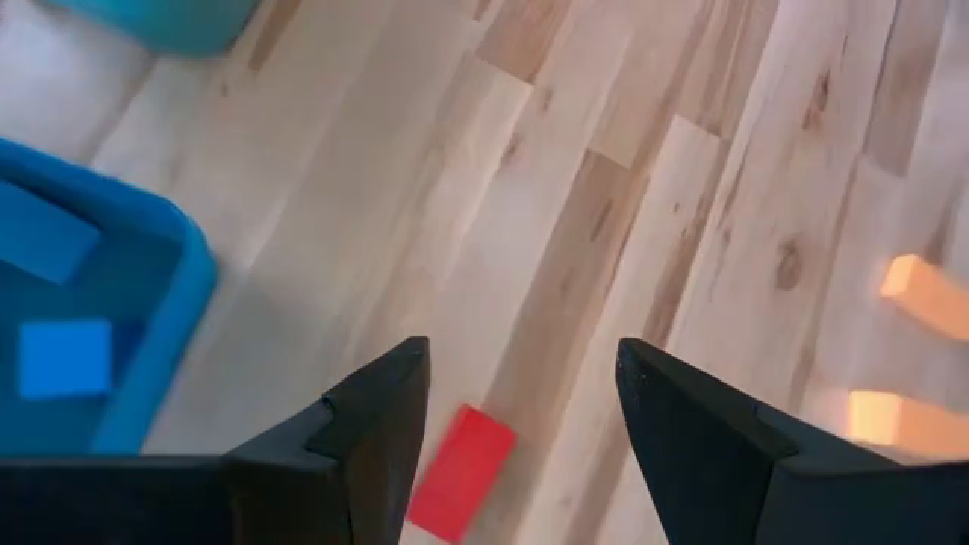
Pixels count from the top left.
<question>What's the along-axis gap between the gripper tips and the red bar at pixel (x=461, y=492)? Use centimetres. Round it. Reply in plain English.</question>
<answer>The fingertips would draw even with the red bar at pixel (x=461, y=492) after a forward move of 9 cm.</answer>
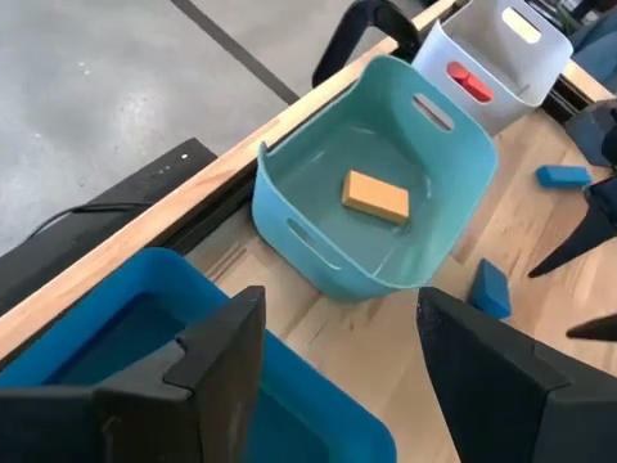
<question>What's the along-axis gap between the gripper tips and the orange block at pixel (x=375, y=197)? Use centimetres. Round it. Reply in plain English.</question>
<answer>The fingertips would draw even with the orange block at pixel (x=375, y=197) after a forward move of 27 cm.</answer>
